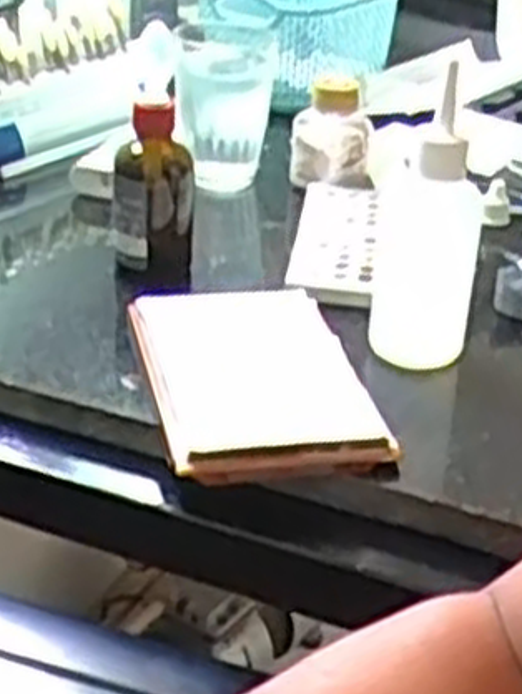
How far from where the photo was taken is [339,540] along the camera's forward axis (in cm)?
51.1

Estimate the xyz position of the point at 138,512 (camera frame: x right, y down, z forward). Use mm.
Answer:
(-52, 70, 531)

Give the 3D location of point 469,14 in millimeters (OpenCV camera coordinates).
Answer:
(223, -355, 1324)

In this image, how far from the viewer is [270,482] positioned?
0.52 meters

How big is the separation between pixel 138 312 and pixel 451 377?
0.16 meters

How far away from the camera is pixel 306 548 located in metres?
0.51

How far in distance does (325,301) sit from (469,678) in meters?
0.30

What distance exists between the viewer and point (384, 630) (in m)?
0.41

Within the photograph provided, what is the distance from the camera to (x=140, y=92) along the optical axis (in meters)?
0.88

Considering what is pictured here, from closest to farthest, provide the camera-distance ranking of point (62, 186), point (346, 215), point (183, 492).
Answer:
point (183, 492), point (346, 215), point (62, 186)

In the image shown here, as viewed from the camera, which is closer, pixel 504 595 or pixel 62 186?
pixel 504 595

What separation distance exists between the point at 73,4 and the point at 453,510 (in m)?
0.69

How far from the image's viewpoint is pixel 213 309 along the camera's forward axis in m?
0.63

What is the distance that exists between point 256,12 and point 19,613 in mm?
538

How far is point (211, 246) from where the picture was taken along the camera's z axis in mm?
805

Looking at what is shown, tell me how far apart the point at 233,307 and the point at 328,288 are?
0.06m

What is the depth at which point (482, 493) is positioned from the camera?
516 millimetres

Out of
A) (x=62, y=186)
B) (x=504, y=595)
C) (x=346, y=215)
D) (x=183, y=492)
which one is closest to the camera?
(x=504, y=595)

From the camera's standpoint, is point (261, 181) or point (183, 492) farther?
point (261, 181)

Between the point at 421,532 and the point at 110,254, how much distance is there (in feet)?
0.84

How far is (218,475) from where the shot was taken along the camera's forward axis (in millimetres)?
510

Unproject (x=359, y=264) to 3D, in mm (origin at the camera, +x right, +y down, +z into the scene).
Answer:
(55, -46, 691)

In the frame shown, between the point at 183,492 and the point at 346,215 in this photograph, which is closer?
the point at 183,492
